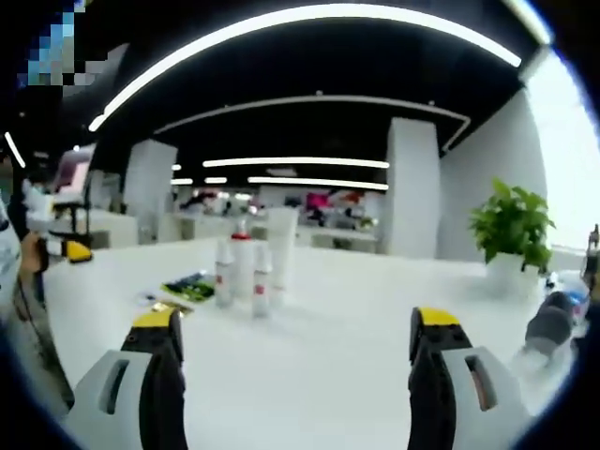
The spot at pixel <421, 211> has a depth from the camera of 8 feet.
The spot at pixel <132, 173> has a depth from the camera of 11 feet.
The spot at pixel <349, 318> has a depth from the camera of 1 foot.
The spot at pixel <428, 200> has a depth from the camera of 8 feet.
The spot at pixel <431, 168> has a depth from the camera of 8 feet.
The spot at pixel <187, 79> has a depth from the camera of 7 feet.
